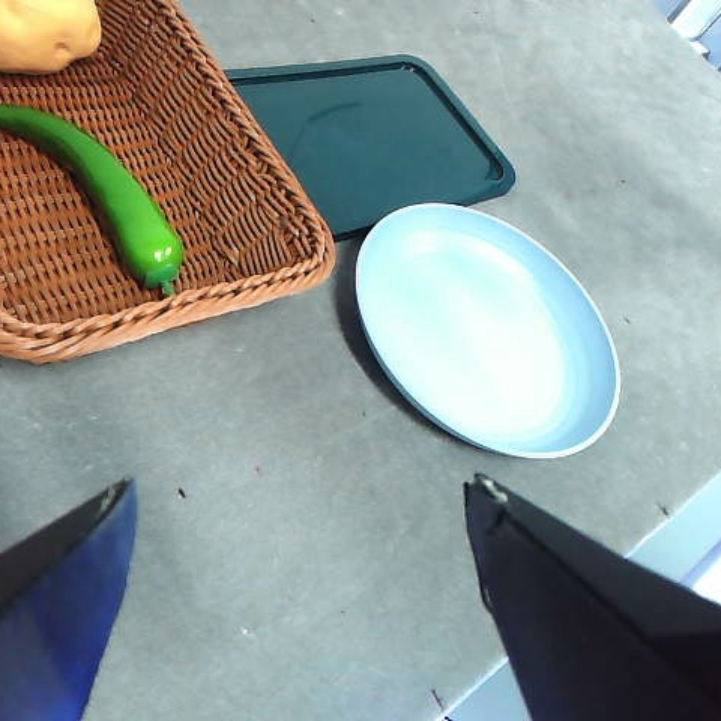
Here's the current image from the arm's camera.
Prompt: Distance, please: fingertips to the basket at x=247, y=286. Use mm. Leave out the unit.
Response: 216

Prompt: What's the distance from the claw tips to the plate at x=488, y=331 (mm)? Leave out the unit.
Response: 369

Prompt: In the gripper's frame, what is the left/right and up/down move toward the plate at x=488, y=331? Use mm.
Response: right: 129, down: 75

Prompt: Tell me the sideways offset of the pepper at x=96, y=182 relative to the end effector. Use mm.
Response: left: 112

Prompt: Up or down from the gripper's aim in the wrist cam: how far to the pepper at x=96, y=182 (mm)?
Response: up: 33

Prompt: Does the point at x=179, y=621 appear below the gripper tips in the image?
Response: yes

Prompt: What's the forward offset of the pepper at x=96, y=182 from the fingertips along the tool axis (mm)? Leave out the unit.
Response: 265

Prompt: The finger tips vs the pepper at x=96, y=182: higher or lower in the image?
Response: lower

